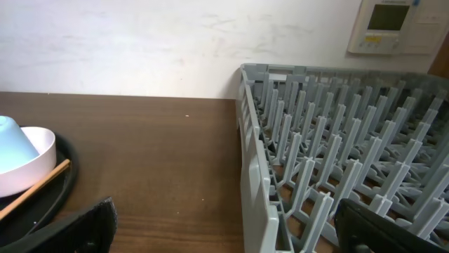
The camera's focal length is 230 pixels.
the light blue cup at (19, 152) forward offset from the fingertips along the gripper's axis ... 18.9 centimetres
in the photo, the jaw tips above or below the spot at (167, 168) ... below
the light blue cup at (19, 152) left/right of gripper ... left
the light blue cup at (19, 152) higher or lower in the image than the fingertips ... higher
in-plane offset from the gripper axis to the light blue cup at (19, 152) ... 27.6 centimetres left / 8.8 centimetres down
